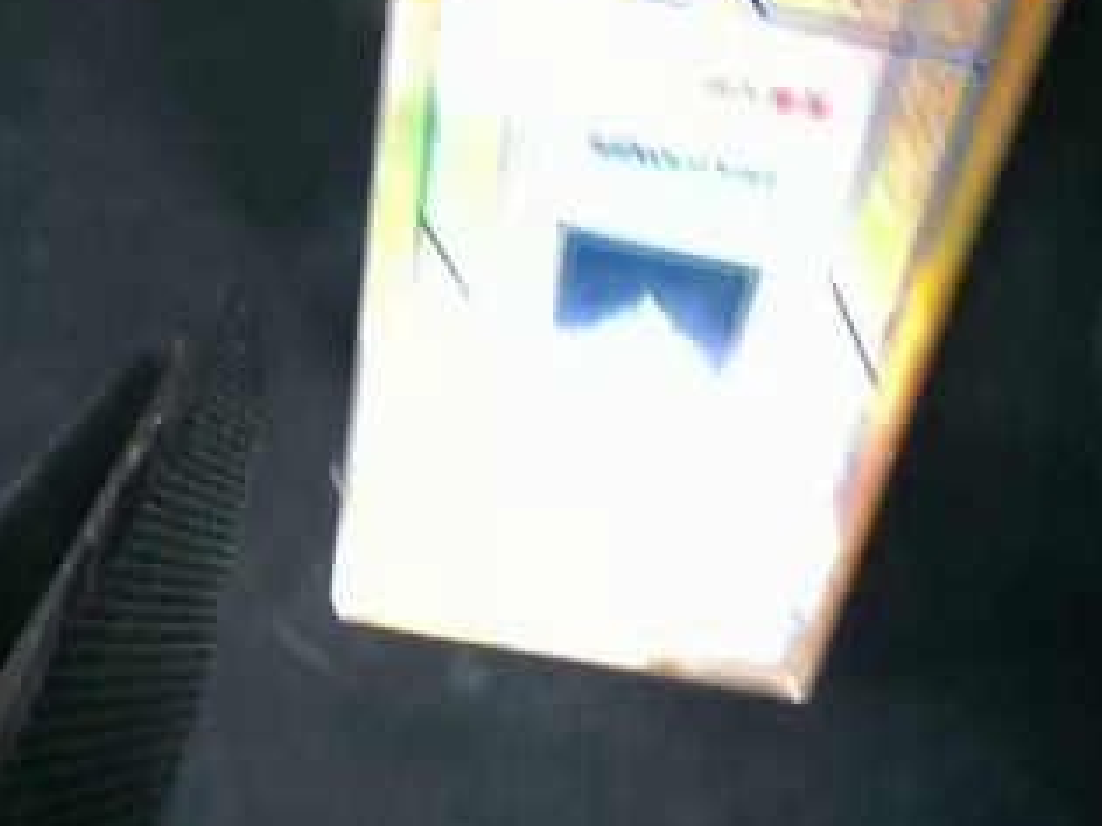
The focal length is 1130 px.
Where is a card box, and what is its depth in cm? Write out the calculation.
Location: (680, 250)
Edge pixels: (371, 194), (944, 309)
Apparent span = √((944 − 371)² + (309 − 194)²) = 584 px
Real span ≈ 6.0 cm
Depth = focal length × real span / apparent span = 1130 × 6.0 / 584 = 11.6 cm
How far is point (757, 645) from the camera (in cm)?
13.9
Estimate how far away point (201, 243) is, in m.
0.14
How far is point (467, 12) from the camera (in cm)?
10.6
